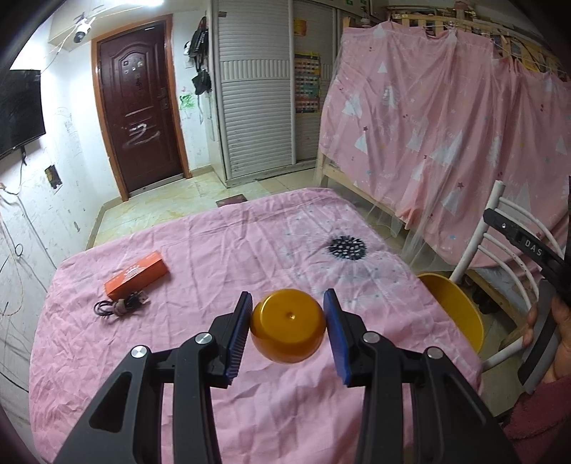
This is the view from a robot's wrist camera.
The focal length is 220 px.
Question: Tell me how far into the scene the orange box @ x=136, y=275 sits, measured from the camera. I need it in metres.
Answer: 0.224 metres

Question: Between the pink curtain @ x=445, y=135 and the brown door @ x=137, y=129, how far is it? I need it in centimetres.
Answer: 274.1 centimetres

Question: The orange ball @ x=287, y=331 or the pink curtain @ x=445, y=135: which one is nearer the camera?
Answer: the orange ball

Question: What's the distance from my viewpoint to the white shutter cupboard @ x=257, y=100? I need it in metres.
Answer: 1.670 metres

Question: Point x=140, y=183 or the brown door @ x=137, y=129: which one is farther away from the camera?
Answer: point x=140, y=183

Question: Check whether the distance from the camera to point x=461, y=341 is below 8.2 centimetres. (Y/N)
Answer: N

